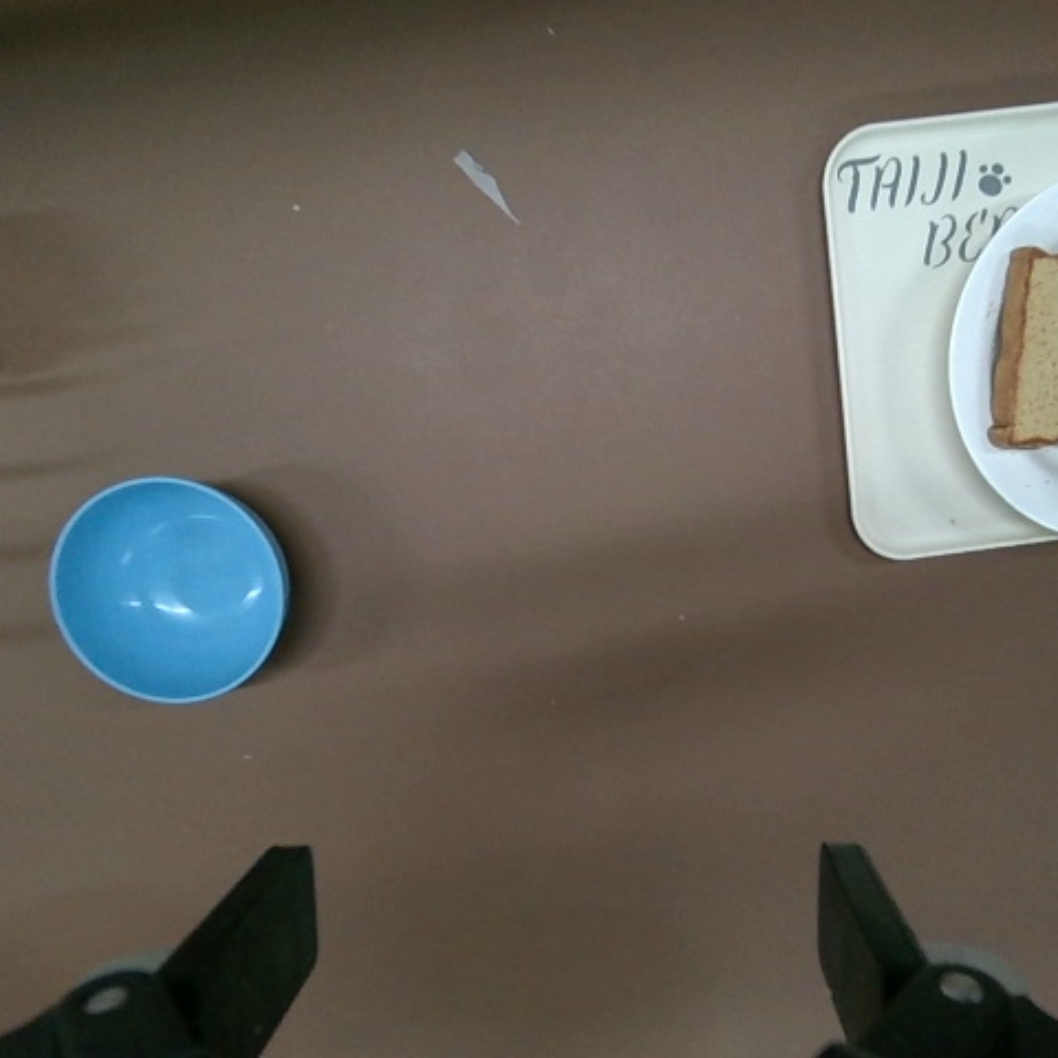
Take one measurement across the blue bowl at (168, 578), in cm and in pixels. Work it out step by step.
True size ≈ 13.4 cm
Edges: (169, 479), (169, 702)
Size in pixels = 702 − 479 = 223 px
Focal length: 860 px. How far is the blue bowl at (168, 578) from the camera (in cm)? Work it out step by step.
Depth = focal length × true size ÷ size in pixels = 860 × 13.4 ÷ 223 = 51.7 cm
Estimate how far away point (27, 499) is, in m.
0.53
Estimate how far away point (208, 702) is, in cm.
55.5
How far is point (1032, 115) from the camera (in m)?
0.51
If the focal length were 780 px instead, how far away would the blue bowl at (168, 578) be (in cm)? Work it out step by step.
Depth = focal length × true size ÷ size in pixels = 780 × 13.4 ÷ 223 = 46.9 cm
